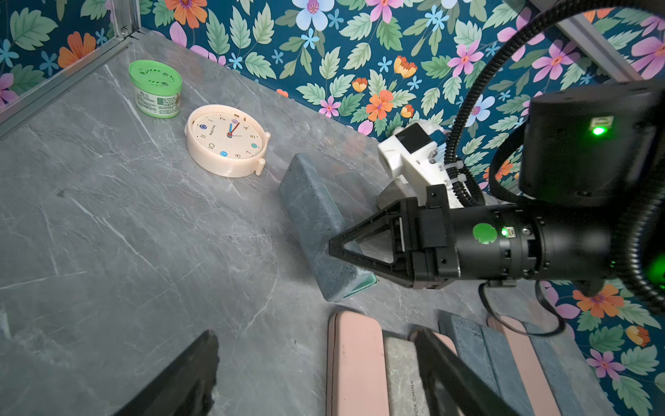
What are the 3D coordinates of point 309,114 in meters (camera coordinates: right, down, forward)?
(-0.033, -0.223, 0.586)

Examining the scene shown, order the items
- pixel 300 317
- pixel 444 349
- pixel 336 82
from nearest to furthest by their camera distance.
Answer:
pixel 444 349 → pixel 300 317 → pixel 336 82

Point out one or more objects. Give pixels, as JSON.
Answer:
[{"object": "glasses case", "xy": [312, 216]}]

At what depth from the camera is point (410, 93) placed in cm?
59.6

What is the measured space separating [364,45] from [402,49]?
0.287 ft

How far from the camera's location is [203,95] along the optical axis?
45.8 centimetres

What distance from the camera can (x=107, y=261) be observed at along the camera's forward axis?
25.1cm

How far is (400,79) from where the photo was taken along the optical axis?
1.882 feet

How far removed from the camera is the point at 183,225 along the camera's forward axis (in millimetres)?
306

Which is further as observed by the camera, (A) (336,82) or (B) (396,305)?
(A) (336,82)

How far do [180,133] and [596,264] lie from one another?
0.496m

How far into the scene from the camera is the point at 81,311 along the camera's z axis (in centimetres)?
22.2

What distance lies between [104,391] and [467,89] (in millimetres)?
799

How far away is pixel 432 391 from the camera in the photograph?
0.083m

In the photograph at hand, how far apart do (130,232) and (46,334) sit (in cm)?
10.7

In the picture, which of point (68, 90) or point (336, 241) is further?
point (68, 90)

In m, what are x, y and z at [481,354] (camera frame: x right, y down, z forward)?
(0.252, 0.214, 0.366)

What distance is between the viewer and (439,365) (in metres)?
0.080
